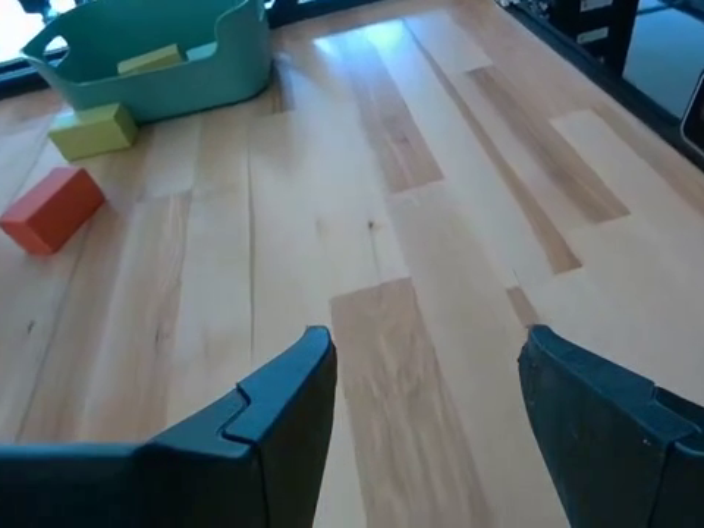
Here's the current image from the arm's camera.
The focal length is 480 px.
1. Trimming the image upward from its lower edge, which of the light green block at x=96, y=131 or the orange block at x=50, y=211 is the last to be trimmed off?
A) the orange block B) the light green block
B) the light green block
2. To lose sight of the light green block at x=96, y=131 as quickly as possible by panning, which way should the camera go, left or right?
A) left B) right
B) right
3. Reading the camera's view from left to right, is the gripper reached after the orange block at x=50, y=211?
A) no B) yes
B) yes
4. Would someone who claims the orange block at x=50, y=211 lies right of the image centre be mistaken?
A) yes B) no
A) yes
